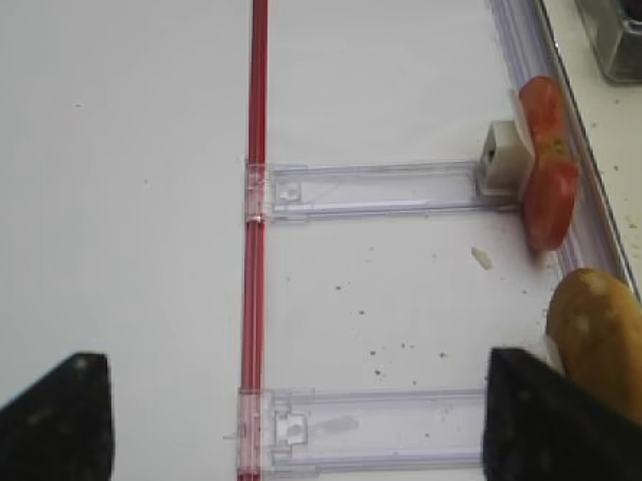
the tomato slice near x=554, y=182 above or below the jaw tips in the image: above
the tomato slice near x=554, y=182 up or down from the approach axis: down
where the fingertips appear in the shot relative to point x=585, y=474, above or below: above
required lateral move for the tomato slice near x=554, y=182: right
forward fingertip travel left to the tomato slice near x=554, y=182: 22.0 cm
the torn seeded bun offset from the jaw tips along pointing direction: 14.4 cm
